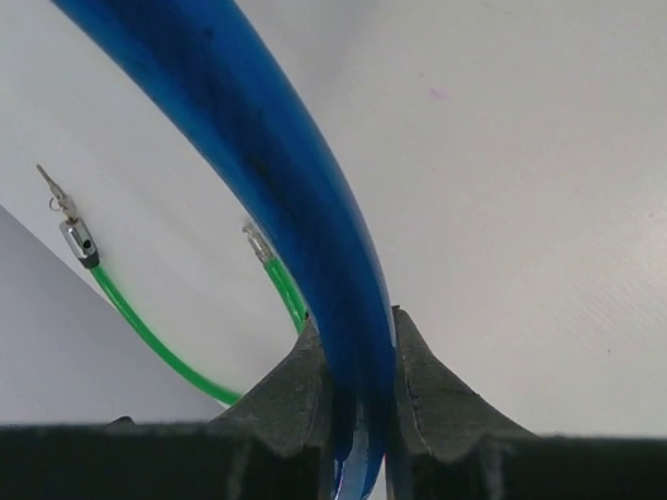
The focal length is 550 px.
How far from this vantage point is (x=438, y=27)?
25.5 cm

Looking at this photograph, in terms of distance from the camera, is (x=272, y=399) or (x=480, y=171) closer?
(x=272, y=399)

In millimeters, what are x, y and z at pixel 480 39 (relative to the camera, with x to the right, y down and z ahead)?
(68, -97, 247)

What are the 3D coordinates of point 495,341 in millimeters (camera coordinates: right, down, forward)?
(108, 61, 355)

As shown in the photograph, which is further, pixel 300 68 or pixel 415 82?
pixel 300 68

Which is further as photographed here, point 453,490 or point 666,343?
point 666,343

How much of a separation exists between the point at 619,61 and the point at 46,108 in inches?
18.33

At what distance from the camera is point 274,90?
6.3 cm

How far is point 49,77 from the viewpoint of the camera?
0.47 metres

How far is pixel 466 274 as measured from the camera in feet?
1.10

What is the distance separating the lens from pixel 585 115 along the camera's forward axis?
9.45 inches

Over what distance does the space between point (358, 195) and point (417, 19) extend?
0.12 m

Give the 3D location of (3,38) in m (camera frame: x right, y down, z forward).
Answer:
(-0.273, -0.175, 0.469)

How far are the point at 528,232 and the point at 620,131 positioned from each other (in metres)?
0.08

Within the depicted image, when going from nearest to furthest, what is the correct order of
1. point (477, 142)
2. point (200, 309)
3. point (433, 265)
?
point (477, 142)
point (433, 265)
point (200, 309)

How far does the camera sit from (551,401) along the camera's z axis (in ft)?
1.18

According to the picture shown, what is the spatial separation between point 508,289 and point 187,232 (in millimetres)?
288

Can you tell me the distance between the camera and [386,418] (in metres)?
0.10

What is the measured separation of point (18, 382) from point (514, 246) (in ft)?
2.01

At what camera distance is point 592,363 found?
32.1cm

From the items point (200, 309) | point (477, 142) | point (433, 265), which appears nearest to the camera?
point (477, 142)

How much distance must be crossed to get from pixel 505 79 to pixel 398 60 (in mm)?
57

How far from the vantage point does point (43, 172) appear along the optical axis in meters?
0.57
